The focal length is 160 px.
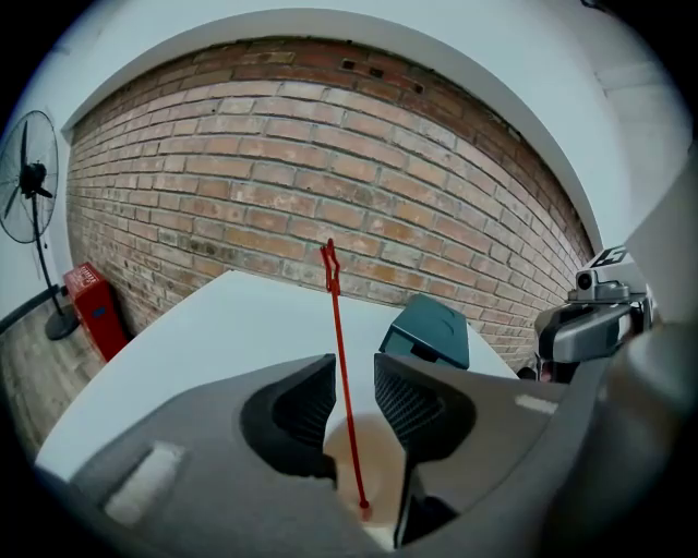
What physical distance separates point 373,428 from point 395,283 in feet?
1.180

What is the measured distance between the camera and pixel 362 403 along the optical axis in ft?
0.639

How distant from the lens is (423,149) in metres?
0.335

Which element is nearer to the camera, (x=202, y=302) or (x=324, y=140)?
(x=202, y=302)

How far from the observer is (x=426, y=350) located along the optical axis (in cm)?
24.6

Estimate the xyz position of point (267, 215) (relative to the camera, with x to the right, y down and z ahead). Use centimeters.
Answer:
(-20.6, -15.6, 37.4)

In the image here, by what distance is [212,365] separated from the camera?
170mm

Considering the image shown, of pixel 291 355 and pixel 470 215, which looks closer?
pixel 291 355

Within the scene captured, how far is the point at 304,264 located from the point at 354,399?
0.331 meters

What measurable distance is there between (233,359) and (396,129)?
571mm

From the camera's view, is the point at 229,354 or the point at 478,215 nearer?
the point at 229,354

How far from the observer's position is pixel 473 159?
1.118ft

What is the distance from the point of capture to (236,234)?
0.385m

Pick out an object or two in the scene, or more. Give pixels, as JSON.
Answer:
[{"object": "cream cup", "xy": [377, 458]}]

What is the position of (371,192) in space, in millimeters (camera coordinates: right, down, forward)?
(52, -206, 371)

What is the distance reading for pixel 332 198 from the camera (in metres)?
0.372

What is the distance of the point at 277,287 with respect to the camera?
0.411 meters

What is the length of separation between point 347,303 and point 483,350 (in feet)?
1.395
